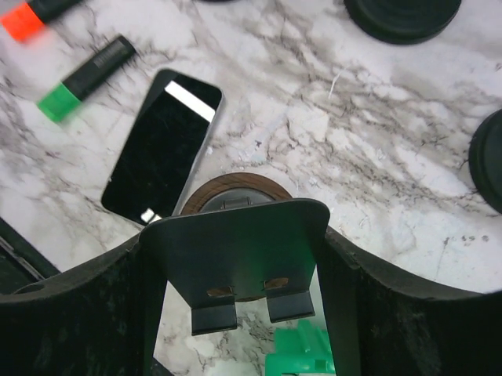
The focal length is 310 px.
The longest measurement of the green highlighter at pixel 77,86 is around 105mm.
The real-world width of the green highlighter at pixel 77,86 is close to 23mm.
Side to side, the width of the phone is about 70mm.
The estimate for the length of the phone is 144mm.
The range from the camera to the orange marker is 296mm.
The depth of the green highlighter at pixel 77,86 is 287mm.
